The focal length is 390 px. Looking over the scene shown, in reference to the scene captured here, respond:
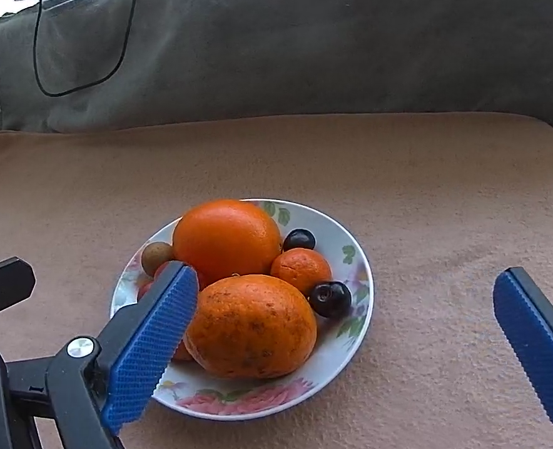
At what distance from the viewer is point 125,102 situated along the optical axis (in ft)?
1.400

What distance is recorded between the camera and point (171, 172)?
40.9 centimetres

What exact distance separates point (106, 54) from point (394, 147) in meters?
0.350

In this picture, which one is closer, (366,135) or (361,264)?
(361,264)

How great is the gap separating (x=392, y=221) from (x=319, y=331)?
0.407ft

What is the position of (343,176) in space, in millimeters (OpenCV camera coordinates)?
(63, -45, 361)

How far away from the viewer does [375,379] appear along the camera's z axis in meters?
0.219

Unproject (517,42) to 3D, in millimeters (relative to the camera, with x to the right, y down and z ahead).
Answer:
(246, -183, 308)

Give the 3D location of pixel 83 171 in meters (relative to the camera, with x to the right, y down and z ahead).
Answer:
(-0.246, -0.057, 0.442)

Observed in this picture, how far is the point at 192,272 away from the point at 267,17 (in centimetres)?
31.0

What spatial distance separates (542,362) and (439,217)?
0.815 ft

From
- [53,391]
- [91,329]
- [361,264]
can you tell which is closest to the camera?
[53,391]

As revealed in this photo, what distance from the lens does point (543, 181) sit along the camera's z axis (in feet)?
0.994

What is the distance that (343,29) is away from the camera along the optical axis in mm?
341

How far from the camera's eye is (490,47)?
0.321m

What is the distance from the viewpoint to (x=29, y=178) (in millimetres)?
453

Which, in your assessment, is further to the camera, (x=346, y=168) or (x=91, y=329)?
(x=346, y=168)

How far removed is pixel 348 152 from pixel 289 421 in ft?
0.870

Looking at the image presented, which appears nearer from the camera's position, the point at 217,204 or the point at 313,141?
the point at 217,204

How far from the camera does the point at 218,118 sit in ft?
1.430

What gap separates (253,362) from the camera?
189mm

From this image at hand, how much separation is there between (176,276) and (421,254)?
218mm

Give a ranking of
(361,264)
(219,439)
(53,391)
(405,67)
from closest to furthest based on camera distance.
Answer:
(53,391) < (219,439) < (361,264) < (405,67)
